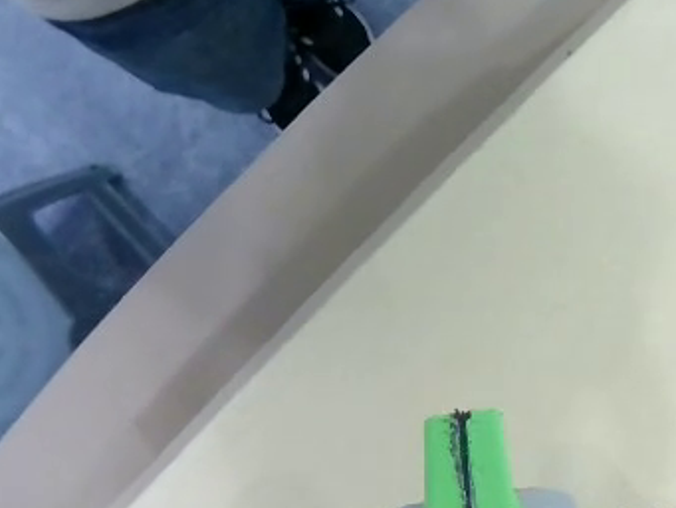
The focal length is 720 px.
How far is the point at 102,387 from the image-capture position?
345mm

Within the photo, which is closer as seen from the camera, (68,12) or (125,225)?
(68,12)

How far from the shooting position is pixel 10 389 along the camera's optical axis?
89.0cm

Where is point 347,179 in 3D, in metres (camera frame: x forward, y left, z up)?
(0.322, -0.004, 0.033)

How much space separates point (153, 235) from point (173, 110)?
233 millimetres

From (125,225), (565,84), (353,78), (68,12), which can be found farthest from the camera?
(125,225)

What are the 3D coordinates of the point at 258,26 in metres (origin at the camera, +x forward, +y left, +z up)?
(0.596, 0.070, 0.194)

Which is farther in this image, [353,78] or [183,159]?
[183,159]

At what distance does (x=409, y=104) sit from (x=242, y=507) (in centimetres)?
18.7

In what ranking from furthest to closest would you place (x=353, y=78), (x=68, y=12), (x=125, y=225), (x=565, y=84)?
(x=125, y=225) → (x=68, y=12) → (x=353, y=78) → (x=565, y=84)

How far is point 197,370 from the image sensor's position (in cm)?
33.9

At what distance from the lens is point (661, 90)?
0.19 metres

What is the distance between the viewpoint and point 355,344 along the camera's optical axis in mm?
208

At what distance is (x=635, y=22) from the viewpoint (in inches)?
7.52

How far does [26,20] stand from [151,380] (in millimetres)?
1208

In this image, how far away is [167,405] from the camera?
13.50 inches

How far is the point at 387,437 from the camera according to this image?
0.693 feet

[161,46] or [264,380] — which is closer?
[264,380]

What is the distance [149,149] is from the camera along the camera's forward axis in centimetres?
131.2

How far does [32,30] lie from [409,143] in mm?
1232

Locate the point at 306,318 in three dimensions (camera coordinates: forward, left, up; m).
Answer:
(0.209, 0.009, -0.019)

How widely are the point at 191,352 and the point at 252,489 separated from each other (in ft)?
0.43

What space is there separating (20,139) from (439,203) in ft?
4.35
